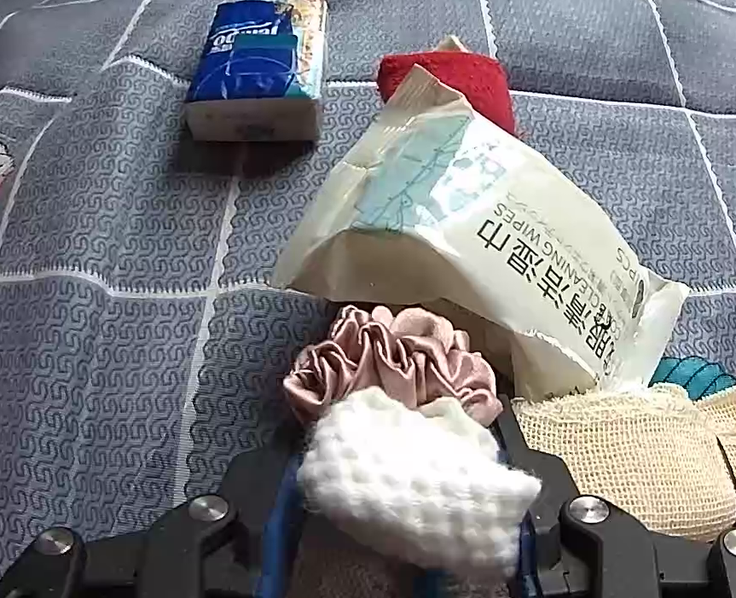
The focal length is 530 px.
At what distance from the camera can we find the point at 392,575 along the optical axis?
3.94 inches

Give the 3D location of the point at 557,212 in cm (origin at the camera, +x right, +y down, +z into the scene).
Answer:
(5.2, -2.3, 13.5)

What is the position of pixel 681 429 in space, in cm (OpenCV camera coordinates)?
(7.5, 3.3, 10.8)

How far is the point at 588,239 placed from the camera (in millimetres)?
138

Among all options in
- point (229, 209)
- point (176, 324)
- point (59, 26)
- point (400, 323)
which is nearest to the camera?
point (400, 323)

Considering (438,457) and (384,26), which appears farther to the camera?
(384,26)

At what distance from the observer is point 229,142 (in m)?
0.20

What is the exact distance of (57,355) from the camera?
0.15 metres

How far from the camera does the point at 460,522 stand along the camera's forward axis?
76 millimetres

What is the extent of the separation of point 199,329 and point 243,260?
0.095 feet

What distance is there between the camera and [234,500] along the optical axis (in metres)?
0.08

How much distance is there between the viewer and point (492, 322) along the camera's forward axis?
0.410 feet

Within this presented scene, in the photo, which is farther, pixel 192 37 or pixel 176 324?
pixel 192 37

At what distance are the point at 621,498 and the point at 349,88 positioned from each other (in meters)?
0.19

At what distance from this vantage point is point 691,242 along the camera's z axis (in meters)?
0.19

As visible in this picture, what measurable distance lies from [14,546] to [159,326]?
9.0 cm

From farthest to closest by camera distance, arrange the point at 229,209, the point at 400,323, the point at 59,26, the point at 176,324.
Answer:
the point at 59,26
the point at 229,209
the point at 176,324
the point at 400,323

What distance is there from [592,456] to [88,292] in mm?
161

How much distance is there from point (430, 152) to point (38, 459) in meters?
0.15

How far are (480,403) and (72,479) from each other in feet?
0.40

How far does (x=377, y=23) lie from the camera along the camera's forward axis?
0.24m

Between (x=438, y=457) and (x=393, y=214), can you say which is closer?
(x=438, y=457)

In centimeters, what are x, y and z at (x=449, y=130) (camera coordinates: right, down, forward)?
(2.4, -5.0, 14.8)
